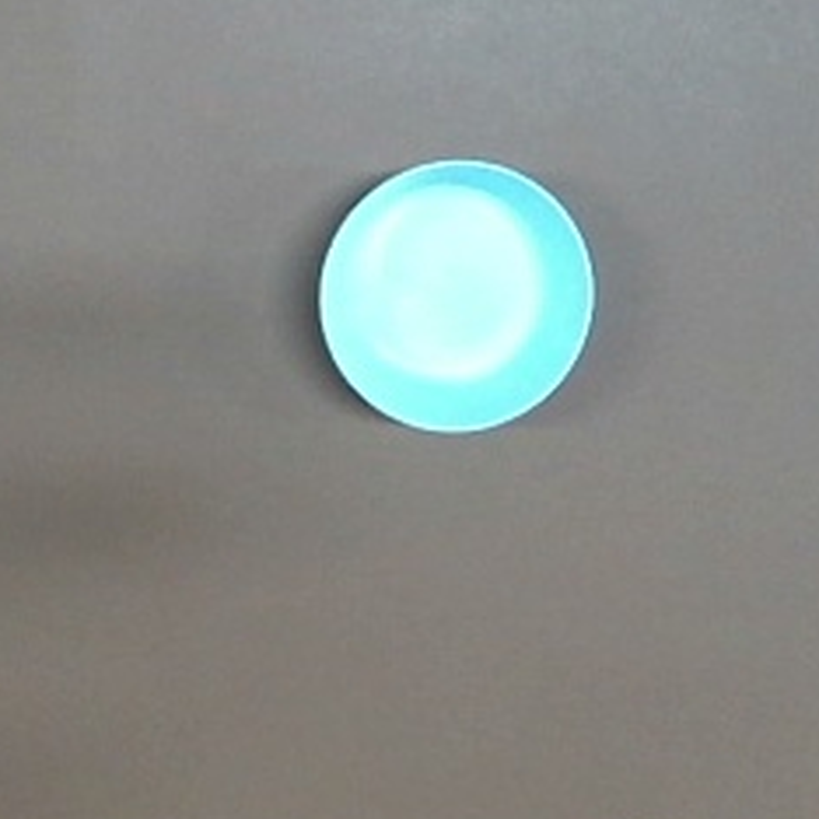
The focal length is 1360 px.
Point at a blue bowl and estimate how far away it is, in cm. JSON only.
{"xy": [456, 302], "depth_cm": 63.8}
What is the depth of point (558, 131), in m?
0.62
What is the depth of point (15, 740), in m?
0.69
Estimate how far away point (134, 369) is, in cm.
64.7
